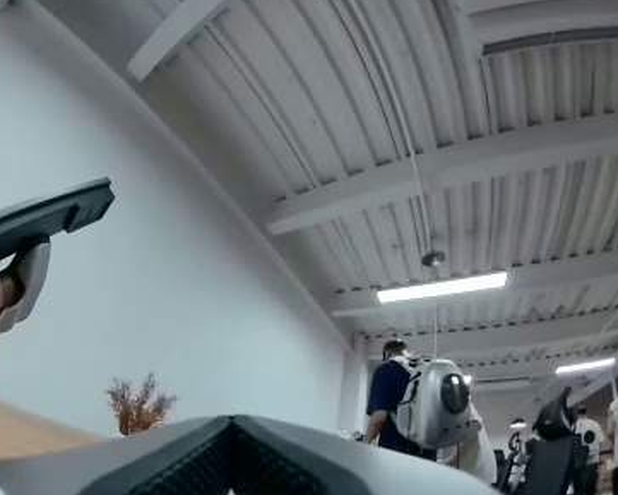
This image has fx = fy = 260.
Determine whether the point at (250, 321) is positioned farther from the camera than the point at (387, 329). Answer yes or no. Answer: No.
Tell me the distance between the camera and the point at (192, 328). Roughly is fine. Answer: 1.6 metres.
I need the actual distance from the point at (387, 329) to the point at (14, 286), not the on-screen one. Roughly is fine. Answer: 4.8 metres.
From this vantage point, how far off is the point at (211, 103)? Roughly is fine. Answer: 1.9 metres.
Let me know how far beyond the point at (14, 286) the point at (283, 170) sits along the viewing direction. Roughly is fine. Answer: 2.3 metres.
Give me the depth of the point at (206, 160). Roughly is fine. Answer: 2.0 metres.
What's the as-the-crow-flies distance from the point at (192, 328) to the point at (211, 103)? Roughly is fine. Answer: 1.8 metres.
